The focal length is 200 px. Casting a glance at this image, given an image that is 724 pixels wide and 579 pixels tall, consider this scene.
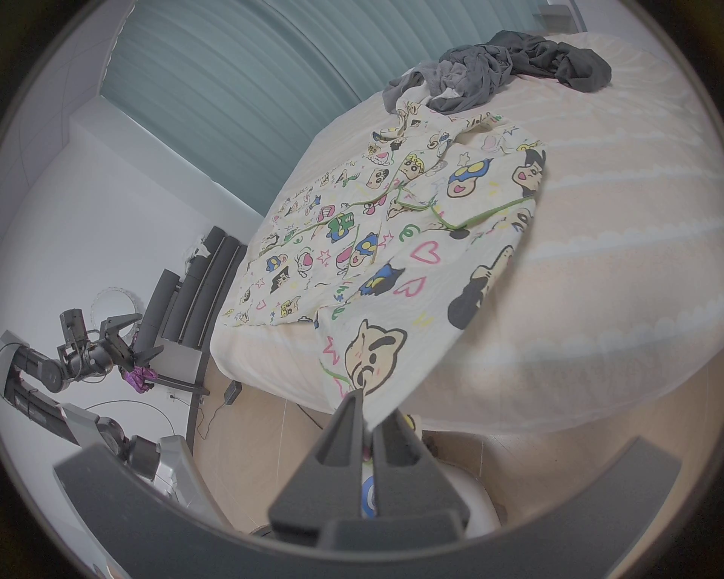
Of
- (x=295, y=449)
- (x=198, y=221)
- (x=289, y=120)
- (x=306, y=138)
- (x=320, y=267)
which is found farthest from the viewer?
(x=198, y=221)

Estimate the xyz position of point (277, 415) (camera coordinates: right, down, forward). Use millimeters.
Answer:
(-412, 612, 807)

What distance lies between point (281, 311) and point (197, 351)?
208.7 centimetres

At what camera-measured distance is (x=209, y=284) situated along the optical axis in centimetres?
158.3

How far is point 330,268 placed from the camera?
0.261m

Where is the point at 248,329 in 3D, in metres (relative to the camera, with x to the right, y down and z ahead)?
(-0.218, 0.076, 0.339)

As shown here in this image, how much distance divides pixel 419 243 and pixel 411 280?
4.0cm

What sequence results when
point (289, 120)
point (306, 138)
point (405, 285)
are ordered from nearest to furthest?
point (405, 285) → point (289, 120) → point (306, 138)

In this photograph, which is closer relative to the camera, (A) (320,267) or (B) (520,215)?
(B) (520,215)

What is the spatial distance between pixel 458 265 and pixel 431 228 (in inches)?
2.37

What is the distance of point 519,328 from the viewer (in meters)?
0.111

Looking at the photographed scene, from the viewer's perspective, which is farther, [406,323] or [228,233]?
[228,233]

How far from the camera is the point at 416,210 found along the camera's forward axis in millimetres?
193

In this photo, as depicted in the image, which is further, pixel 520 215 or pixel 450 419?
pixel 450 419

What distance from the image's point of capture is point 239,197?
6.221ft

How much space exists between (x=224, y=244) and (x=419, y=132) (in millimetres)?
2138

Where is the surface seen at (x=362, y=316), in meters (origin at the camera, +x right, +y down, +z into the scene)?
(0.000, 0.017, 0.123)

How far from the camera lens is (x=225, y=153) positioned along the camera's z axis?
4.653 ft

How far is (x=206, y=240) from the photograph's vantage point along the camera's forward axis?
160.3cm

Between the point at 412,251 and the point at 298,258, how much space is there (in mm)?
230

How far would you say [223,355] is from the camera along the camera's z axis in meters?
0.393

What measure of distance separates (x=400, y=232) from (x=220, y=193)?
2415 mm

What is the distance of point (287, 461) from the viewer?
0.648 meters
